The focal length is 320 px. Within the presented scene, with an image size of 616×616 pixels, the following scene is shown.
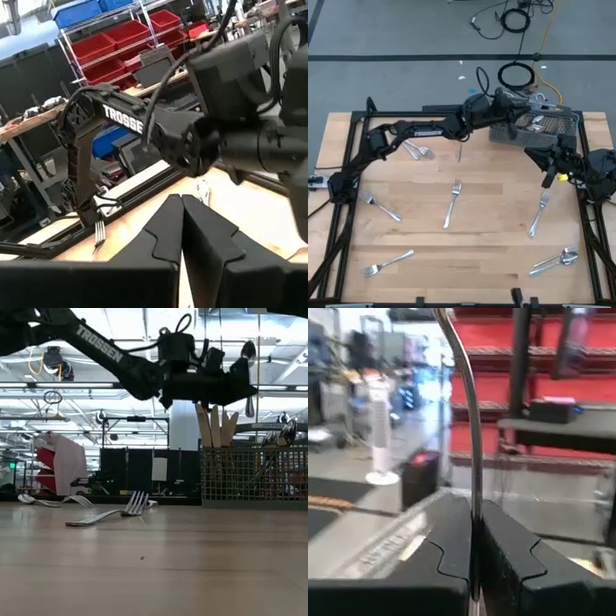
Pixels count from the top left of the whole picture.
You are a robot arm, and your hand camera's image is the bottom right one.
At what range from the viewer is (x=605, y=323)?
1978 mm

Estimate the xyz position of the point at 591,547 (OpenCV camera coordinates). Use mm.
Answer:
(799, 530, 2032)

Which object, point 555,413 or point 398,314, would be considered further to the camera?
point 398,314

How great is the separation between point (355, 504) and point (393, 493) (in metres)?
0.334

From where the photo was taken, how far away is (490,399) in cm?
207.2

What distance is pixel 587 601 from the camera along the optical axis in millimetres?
40

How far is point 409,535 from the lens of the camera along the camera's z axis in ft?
0.687

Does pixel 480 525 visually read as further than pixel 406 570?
Yes

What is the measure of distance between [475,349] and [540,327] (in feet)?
1.315

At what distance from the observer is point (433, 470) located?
232.8 centimetres

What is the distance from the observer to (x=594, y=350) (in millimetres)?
1941

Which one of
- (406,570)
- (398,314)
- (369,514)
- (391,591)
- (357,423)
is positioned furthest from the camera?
(398,314)

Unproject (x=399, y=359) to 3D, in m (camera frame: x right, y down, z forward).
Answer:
(-0.965, -1.570, 4.870)

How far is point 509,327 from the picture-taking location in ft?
6.370

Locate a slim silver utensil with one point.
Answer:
(474, 424)

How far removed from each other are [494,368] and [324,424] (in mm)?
2834

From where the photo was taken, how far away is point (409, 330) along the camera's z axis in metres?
4.861

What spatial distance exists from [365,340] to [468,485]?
123.87 inches
